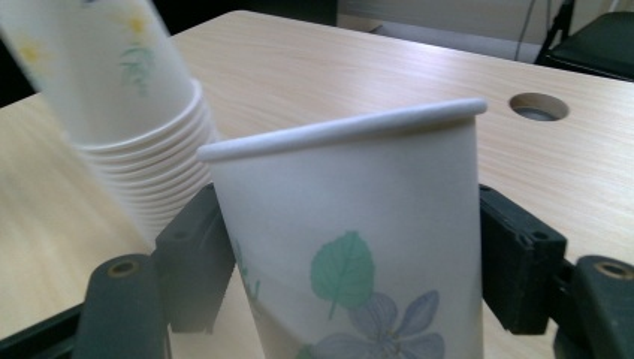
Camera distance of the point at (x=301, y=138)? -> The distance between the lens and the point at (x=301, y=138) is 5.5 cm.
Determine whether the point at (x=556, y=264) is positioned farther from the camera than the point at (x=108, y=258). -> nope
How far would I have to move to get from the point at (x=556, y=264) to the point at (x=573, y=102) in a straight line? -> Straight-line distance, the point at (x=556, y=264) to the point at (x=573, y=102): 31.6 cm.
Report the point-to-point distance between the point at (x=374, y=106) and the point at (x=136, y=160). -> The straight-line distance between the point at (x=374, y=106) and the point at (x=136, y=160) is 23.6 cm.
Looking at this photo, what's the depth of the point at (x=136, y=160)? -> The range from the camera to the point at (x=136, y=160) is 15.9 cm.
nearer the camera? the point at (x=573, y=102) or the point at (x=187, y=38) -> The point at (x=573, y=102) and the point at (x=187, y=38) differ in depth, and the closer of them is the point at (x=573, y=102).
